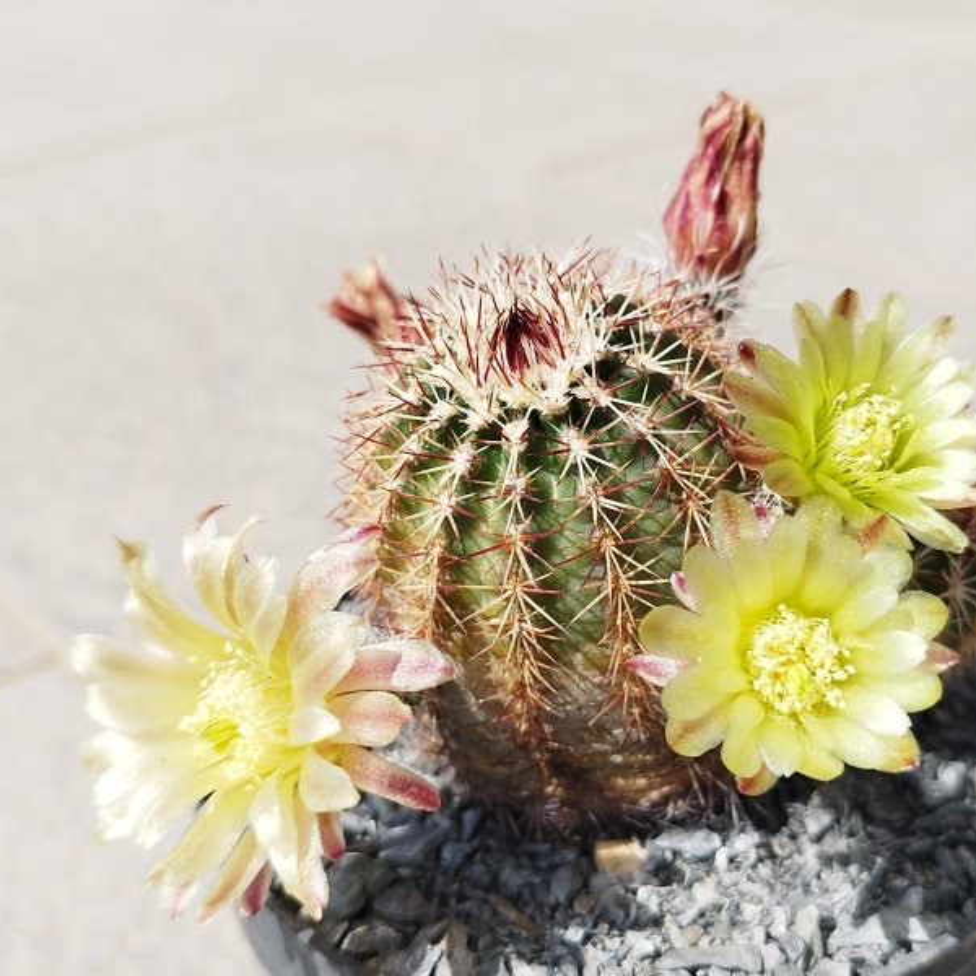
> Please work out how wide the yellow flower at (249,718) is. Report lengths in millimetres.
Probably around 40 mm.
> Quick question, how long is the cactus crown, in millimetres?
My estimate is 60 mm.
> Can you estimate how far the yellow flower at (249,718) is from the reddish bud tip at (718,194), in millimetres?
approx 80 mm
> Length of the reddish bud tip at (718,194) (longest side), in millimetres?
I'd put the reddish bud tip at (718,194) at 21 mm.
> How far from the camera would you say the yellow flower at (249,718) is, in millimetres?
Looks like 220 mm.
> Depth to the reddish bud tip at (718,194), please. Report lengths in millimetres.
I'd say 248 mm.
